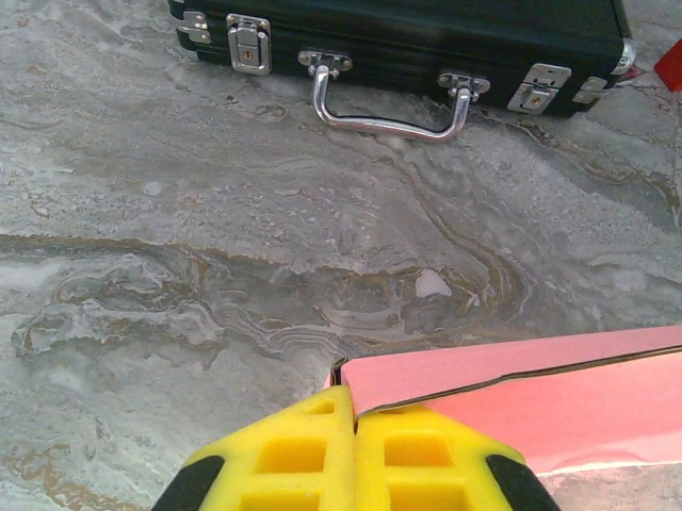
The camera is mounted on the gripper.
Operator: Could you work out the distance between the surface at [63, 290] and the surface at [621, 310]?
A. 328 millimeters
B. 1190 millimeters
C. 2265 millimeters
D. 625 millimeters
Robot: A. 328 millimeters
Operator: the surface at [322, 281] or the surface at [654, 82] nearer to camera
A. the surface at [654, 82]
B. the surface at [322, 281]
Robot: B. the surface at [322, 281]
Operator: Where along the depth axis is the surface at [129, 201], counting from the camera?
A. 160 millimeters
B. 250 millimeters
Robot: B. 250 millimeters
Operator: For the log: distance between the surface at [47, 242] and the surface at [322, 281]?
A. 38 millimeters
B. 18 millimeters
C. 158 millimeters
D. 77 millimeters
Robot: C. 158 millimeters
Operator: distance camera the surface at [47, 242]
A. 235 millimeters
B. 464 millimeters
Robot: A. 235 millimeters
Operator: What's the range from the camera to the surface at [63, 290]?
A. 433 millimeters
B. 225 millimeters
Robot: B. 225 millimeters
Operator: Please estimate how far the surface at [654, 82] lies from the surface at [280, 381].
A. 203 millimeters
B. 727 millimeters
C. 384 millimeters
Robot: C. 384 millimeters
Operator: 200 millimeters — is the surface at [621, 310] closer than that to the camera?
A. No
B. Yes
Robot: A. No
